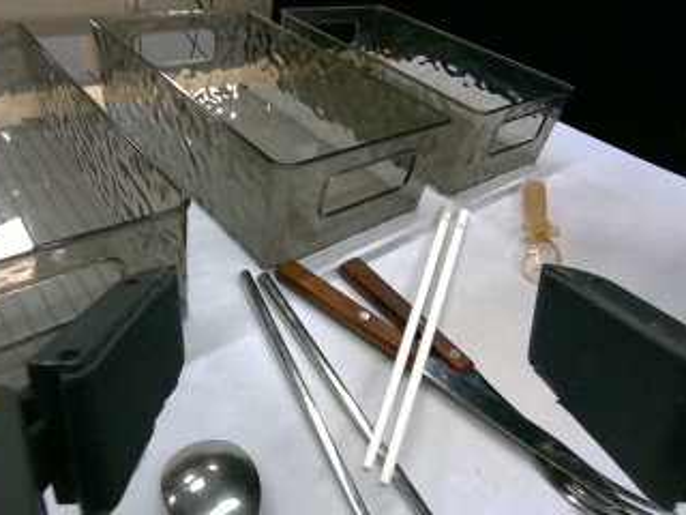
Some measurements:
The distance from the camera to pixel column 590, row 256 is 0.37m.
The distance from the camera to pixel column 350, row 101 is 0.39m.
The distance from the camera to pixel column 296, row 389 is 0.23m.
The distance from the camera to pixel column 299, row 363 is 0.24m.
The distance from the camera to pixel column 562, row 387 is 0.09m.
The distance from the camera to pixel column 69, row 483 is 0.06m.
